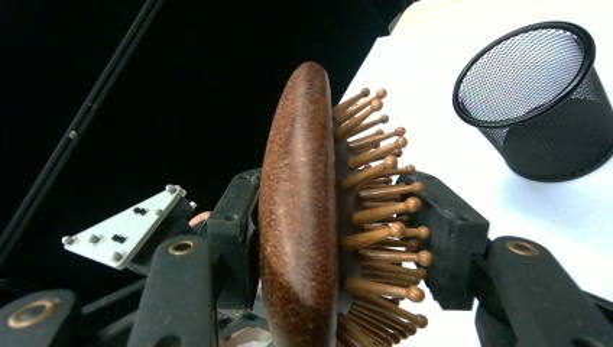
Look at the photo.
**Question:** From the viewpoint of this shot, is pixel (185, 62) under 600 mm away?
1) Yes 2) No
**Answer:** 2)

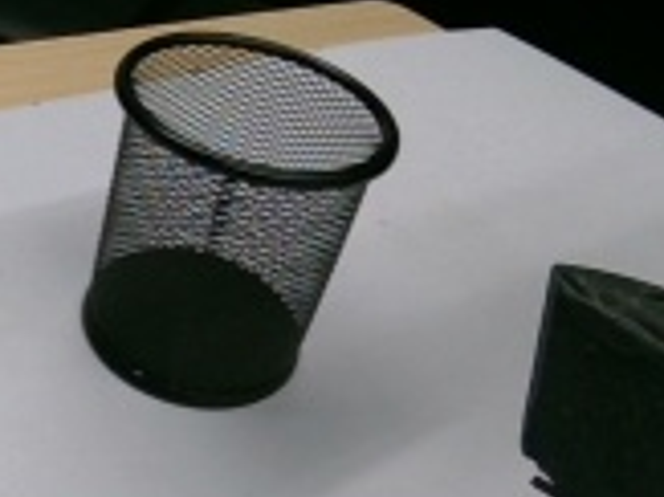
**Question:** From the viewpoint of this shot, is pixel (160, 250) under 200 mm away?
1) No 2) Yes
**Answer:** 1)

